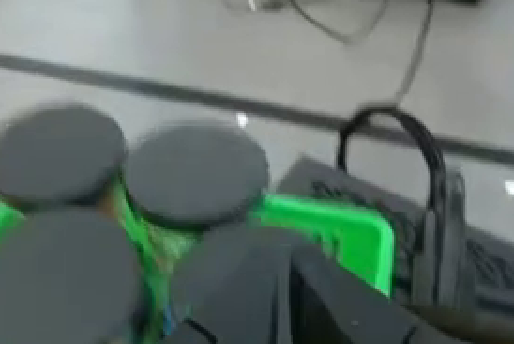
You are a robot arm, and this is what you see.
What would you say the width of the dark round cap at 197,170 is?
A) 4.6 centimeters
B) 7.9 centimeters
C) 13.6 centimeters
A)
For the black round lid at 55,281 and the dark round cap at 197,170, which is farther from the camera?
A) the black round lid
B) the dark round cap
B)
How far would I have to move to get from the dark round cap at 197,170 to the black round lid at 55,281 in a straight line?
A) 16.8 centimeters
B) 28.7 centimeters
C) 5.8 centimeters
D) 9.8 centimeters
C)
